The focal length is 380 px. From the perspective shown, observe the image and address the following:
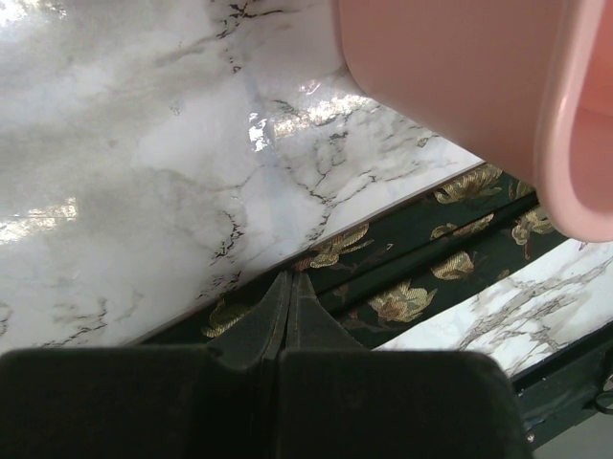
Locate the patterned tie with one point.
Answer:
(412, 287)

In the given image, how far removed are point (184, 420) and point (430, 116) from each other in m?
0.078

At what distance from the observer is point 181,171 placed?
0.117 m

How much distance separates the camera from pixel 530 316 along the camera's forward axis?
249 mm

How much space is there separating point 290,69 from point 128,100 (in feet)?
0.157

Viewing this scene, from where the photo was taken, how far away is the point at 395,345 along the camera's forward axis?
0.206 m

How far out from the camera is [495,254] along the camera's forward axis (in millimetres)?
182

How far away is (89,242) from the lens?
0.117 metres

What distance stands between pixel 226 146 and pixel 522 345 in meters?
0.254

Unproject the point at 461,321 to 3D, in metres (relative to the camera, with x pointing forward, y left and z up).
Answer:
(0.219, -0.089, -0.052)

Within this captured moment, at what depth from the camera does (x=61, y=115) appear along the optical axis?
0.323 feet

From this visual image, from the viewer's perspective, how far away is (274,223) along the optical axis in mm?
139

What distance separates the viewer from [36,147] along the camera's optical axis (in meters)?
0.100

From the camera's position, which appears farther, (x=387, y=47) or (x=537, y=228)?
(x=537, y=228)

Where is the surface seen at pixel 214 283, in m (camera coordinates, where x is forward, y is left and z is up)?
(0.142, 0.036, -0.019)

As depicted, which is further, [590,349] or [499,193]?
[590,349]

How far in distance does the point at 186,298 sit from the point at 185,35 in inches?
3.49

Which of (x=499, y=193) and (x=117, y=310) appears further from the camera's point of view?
(x=499, y=193)
